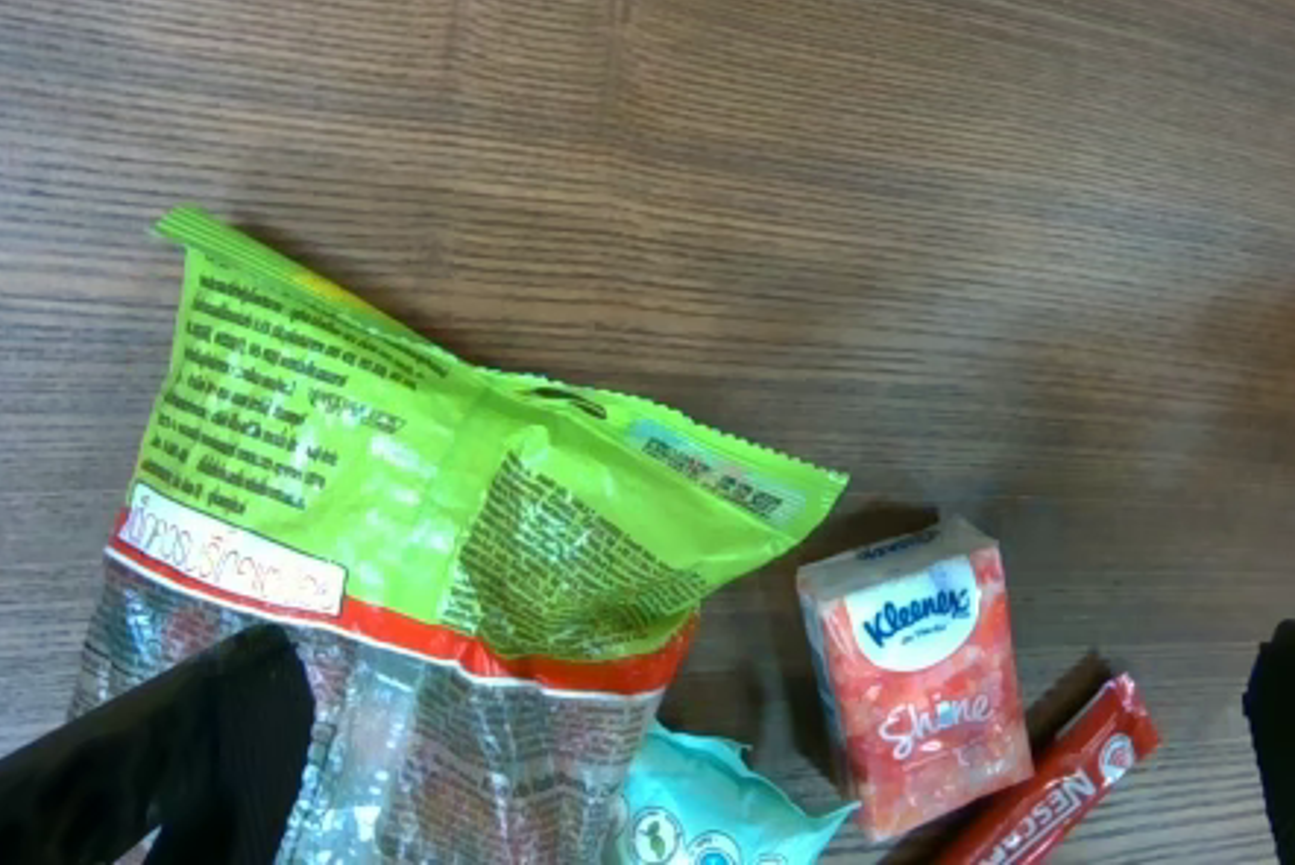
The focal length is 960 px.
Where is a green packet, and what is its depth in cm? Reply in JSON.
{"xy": [479, 514], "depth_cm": 18.5}
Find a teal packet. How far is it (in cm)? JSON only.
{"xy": [707, 816], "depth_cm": 23.2}
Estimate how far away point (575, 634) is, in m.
0.201
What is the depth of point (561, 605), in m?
0.198
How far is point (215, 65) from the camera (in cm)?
19.9
